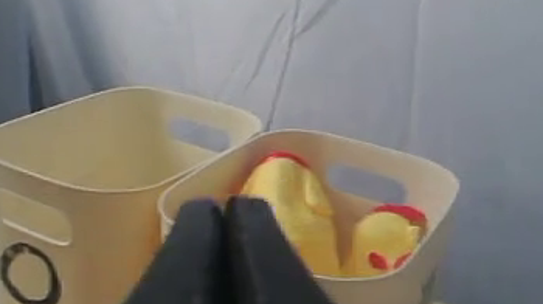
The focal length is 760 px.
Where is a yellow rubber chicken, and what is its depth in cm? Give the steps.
Pixel: (283, 179)
Opposite edges: (259, 163), (336, 247)
Span in the image = √((336 − 259)² + (247 − 163)²) = 114 px
True span ≈ 9.9 cm
Depth = focal length × true span / span in the image = 760 × 9.9 / 114 = 66.0 cm
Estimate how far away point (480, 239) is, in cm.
81.0
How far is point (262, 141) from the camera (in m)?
0.68
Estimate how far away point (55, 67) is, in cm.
112.8
